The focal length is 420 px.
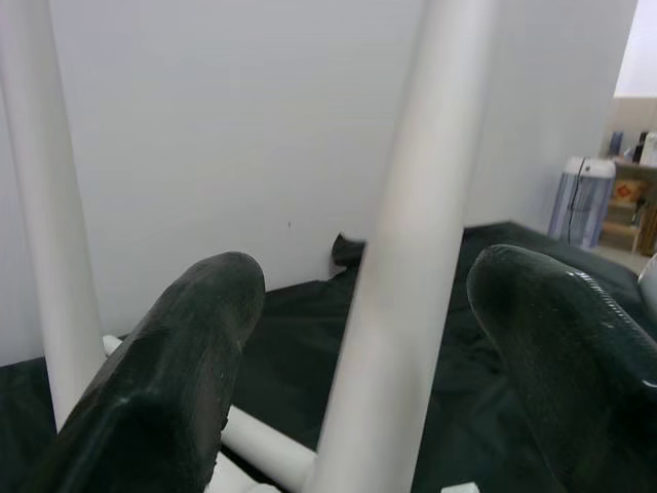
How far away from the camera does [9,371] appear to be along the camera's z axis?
0.447 meters

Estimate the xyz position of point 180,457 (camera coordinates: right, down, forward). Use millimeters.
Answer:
(-23, 31, 61)

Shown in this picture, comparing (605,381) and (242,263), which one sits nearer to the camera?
(605,381)

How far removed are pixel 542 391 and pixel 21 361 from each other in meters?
0.561

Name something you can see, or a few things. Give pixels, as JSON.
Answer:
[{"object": "white leg", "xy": [395, 258]}]

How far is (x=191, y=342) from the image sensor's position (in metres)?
0.063

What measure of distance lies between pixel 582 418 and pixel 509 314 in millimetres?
25

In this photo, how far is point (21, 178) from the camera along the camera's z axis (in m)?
0.200

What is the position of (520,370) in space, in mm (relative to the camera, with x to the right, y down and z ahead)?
(35, 24, 79)

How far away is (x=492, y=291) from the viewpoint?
0.311 ft

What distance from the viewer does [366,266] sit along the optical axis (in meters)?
0.123

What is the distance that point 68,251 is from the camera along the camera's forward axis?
0.689 feet

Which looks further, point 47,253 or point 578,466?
point 47,253

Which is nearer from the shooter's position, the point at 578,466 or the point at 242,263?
the point at 578,466

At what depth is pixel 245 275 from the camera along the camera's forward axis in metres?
0.094

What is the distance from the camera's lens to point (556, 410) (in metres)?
0.068

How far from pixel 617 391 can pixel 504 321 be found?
1.16 inches
